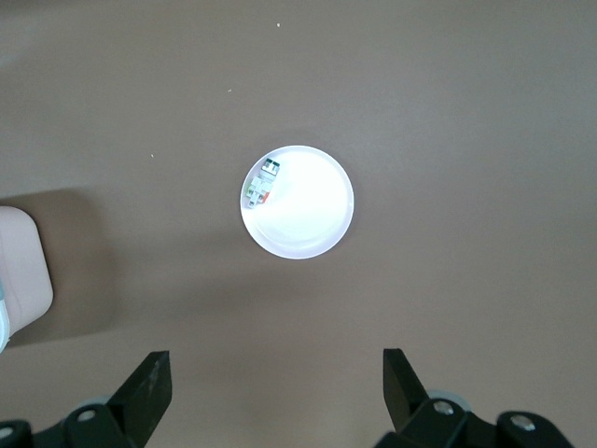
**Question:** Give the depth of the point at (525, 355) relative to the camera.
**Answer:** About 62.9 centimeters.

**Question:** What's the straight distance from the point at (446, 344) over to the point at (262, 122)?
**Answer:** About 49.4 centimeters.

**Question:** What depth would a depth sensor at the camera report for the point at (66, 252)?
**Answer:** About 61.9 centimeters.

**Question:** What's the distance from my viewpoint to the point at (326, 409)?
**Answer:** About 64.6 centimeters.

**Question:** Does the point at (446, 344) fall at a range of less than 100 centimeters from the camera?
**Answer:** Yep.

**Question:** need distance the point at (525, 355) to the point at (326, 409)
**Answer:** About 36.4 centimeters.

